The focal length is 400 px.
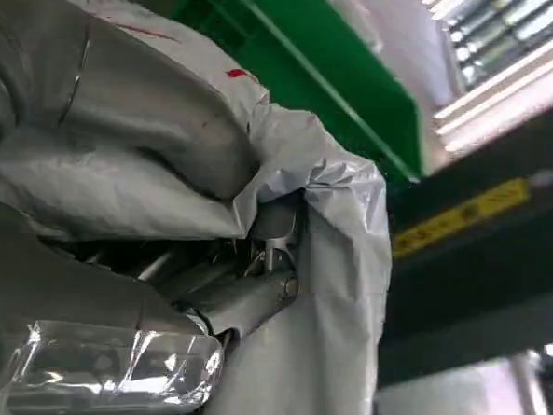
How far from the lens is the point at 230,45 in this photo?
0.439m

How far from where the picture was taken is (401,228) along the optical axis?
0.921 ft

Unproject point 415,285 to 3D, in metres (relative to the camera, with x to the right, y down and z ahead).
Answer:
(0.080, 0.045, 0.235)

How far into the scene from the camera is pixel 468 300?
0.667 feet

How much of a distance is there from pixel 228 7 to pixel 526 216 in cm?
34.1

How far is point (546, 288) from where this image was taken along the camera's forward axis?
7.01 inches

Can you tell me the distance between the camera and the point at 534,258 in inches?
7.57

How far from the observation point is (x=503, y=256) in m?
0.207

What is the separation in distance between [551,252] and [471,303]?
0.141 feet

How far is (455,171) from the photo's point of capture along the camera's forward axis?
0.283 metres

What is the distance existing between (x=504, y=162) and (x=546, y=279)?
97mm

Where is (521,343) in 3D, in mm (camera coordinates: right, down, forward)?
(114, 64, 190)

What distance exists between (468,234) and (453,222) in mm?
17

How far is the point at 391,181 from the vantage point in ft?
1.672

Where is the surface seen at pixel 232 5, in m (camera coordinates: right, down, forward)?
(-0.045, -0.206, 0.408)

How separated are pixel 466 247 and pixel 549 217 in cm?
4.3

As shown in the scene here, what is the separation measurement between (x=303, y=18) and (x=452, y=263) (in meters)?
0.510

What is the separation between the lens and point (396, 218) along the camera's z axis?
29.2cm
